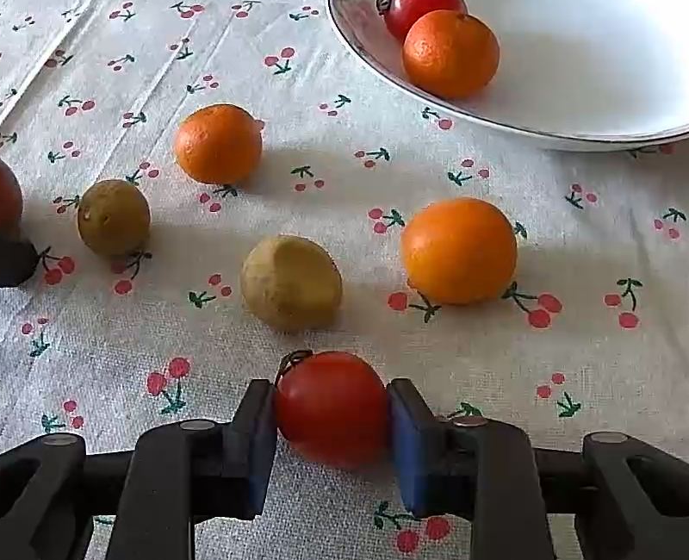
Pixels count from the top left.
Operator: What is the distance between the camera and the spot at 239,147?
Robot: approx. 8.2 in
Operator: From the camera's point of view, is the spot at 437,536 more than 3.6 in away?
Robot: yes
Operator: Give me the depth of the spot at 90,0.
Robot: approx. 11.9 in
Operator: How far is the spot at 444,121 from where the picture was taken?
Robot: approx. 9.3 in
